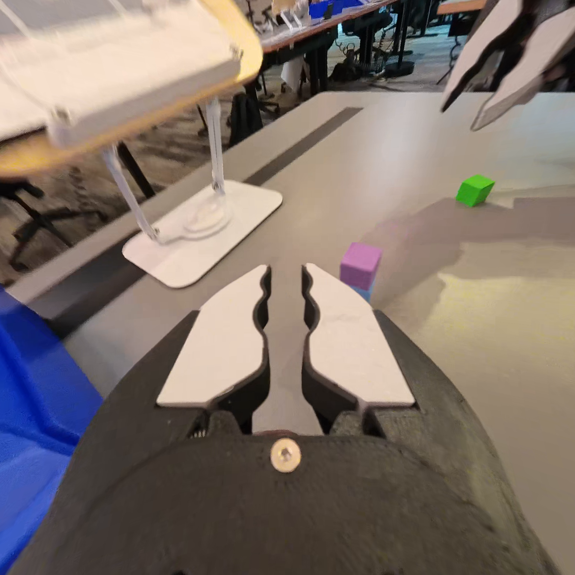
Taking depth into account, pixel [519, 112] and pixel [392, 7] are 196.7 inches apart.
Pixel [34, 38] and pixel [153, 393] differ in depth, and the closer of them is pixel [153, 393].
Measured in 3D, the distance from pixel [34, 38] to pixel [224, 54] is 6.5 inches.
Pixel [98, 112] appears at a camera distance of 7.6 inches.
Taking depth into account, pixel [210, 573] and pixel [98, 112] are 11.0 inches apart.
